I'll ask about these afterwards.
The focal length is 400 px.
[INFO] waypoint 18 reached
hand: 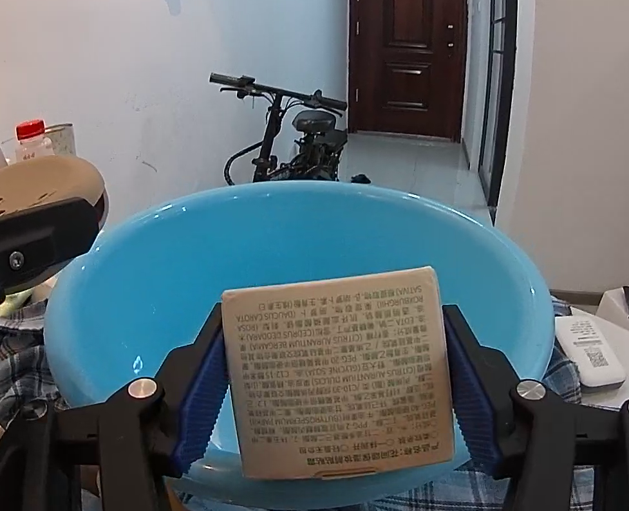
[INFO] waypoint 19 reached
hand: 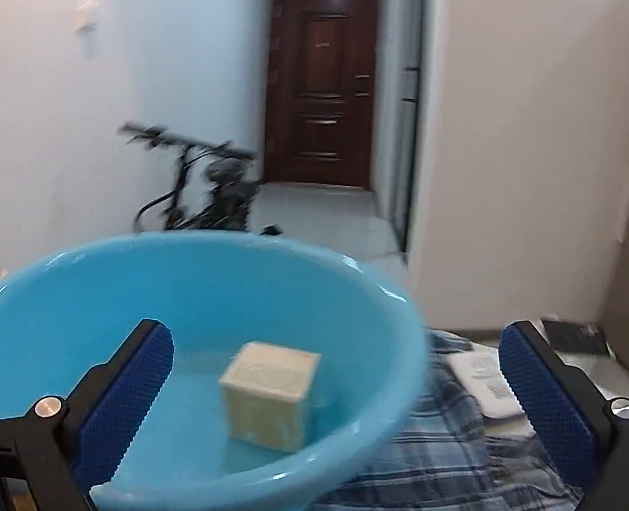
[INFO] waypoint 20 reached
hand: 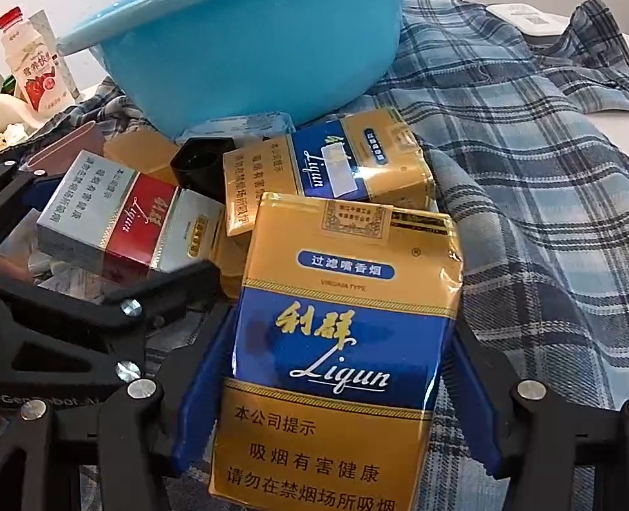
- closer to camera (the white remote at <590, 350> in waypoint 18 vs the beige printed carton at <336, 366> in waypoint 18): beige printed carton
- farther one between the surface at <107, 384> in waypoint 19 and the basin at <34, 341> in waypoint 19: basin at <34, 341> in waypoint 19
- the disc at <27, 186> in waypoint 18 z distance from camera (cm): 12
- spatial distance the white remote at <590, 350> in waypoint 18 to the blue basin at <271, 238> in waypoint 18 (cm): 31
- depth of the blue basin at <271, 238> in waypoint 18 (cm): 36
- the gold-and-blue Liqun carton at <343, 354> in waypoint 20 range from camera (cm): 9
